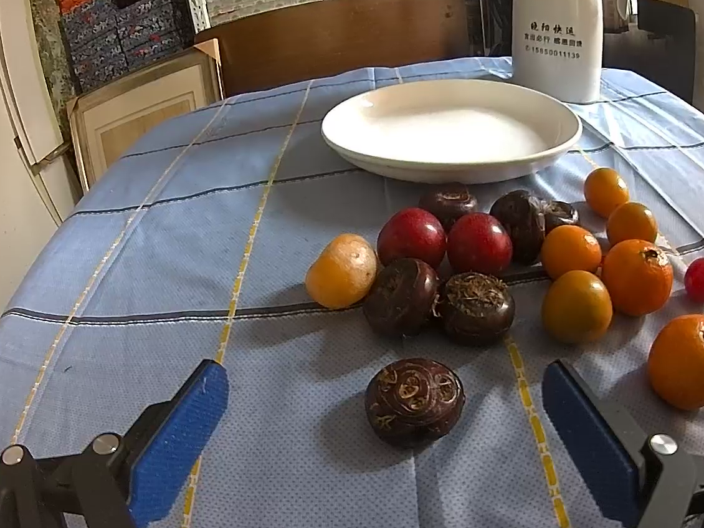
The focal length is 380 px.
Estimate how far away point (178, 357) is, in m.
0.20
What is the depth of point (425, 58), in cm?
115.1
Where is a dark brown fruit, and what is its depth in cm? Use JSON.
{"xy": [415, 399], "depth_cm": 14.7}
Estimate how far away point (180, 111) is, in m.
1.08
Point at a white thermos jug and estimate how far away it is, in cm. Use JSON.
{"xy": [557, 45], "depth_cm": 42.1}
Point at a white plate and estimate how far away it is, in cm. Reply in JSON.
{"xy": [470, 132], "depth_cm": 38.0}
